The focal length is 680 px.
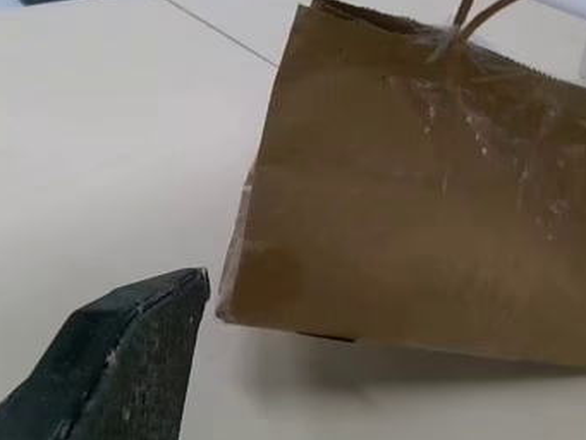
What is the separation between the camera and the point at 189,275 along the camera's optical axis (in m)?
0.097

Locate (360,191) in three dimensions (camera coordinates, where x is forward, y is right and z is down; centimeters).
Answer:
(26.1, 2.6, -1.1)

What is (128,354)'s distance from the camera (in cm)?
7.5

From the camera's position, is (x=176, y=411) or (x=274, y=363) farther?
(x=274, y=363)

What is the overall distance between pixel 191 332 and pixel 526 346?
224 mm

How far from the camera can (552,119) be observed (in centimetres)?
26.5

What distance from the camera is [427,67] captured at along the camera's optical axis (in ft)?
0.851

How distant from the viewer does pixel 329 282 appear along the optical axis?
0.869 ft

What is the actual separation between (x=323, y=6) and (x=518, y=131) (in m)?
0.092

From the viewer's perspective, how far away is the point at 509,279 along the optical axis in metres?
0.275

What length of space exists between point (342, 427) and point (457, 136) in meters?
0.130

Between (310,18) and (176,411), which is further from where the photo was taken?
(310,18)

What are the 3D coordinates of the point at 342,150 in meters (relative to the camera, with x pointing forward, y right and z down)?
(0.259, 0.019, -0.027)

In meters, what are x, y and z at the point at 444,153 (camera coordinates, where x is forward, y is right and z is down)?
(0.264, 0.060, -0.026)

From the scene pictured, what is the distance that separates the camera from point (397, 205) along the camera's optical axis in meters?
0.264

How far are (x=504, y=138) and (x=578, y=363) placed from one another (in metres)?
0.113

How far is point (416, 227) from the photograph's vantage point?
265 millimetres

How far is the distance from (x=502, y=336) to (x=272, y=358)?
105mm

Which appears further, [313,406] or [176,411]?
[313,406]

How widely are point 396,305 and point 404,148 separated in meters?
0.063

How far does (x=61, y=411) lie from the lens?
65 millimetres
